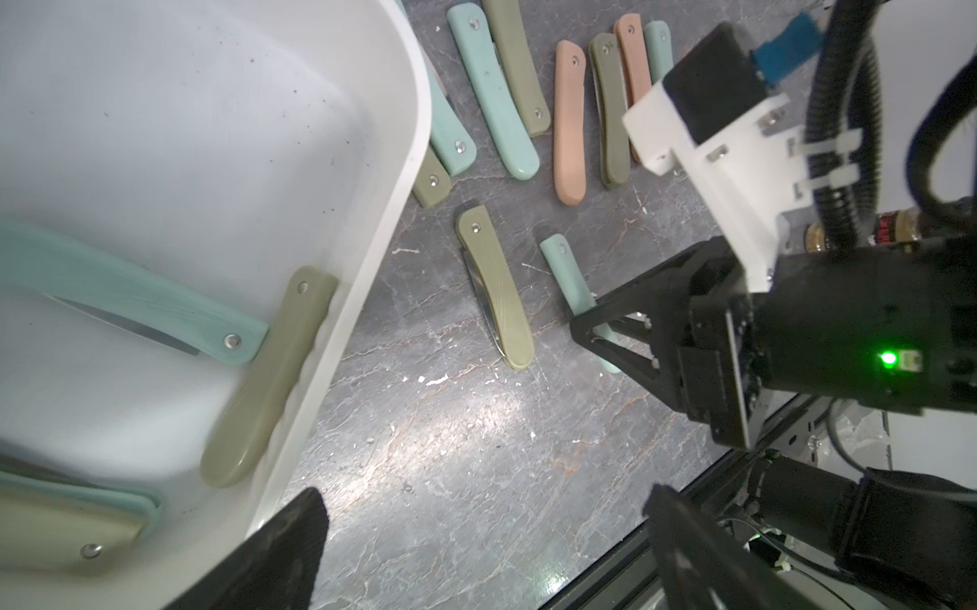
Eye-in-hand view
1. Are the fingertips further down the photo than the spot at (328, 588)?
No.
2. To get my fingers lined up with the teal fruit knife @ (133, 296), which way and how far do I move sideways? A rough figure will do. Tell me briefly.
Something like 15 cm to the left.
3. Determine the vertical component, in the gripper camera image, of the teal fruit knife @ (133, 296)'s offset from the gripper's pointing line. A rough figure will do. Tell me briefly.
Looks like 3 cm up.
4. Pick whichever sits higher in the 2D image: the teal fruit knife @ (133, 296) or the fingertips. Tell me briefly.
The teal fruit knife @ (133, 296) is higher in the 2D image.
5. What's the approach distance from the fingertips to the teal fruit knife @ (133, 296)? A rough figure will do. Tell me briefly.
7 cm ahead.
